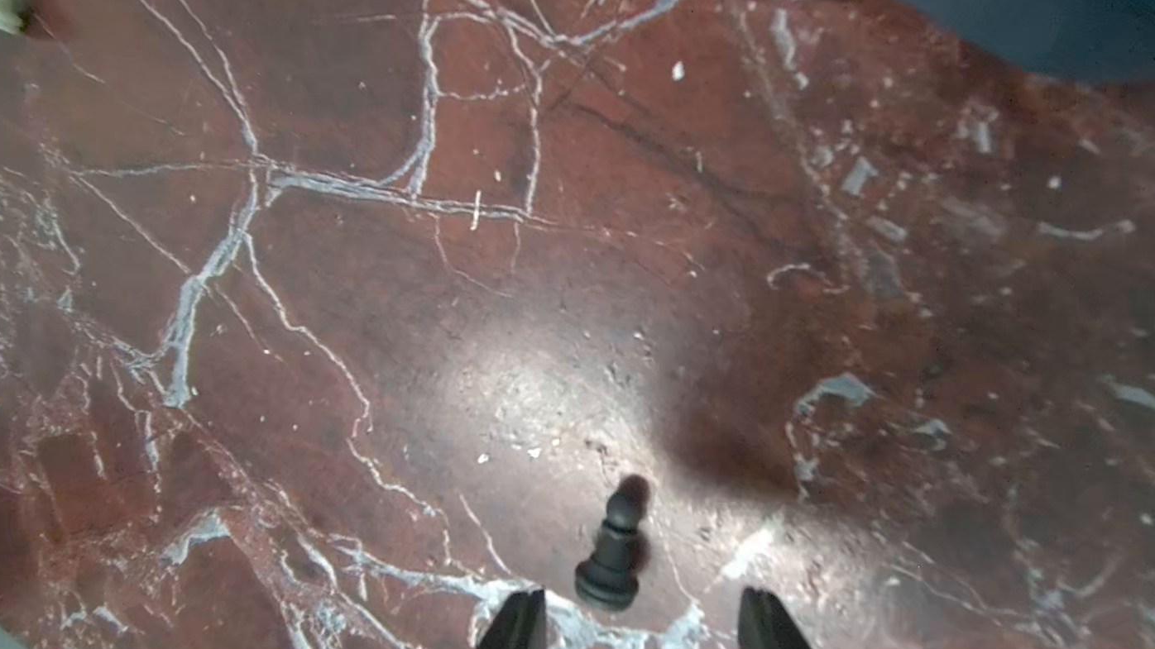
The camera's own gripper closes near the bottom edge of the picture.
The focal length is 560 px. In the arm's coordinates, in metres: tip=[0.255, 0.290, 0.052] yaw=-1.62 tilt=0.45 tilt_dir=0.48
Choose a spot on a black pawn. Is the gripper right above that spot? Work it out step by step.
Black pawn: pixel (605, 576)
Going straight down, the gripper lands at: (681, 510)
Offset right in the image ≈ -0.016 m
Offset up in the image ≈ -0.012 m
Image right, in the arm's axes = (cos(yaw), sin(yaw)) = (cos(-1.62), sin(-1.62)) = (-0.049, -0.999)
Image up, in the arm's axes = (-sin(yaw), cos(yaw)) = (0.999, -0.049)
Move = offset right · image right + offset up · image up = -0.016 · (-0.049, -0.999) + (-0.012) · (0.999, -0.049) = (-0.011, 0.017) m
New position = tip + move = (0.255, 0.290) + (-0.011, 0.017) = (0.244, 0.307) m
Distance to move = √((-0.011)² + 0.017²) = 0.02025 m
Lined up (within 0.02 m)? 0.02025 ≥ 0.02, so no
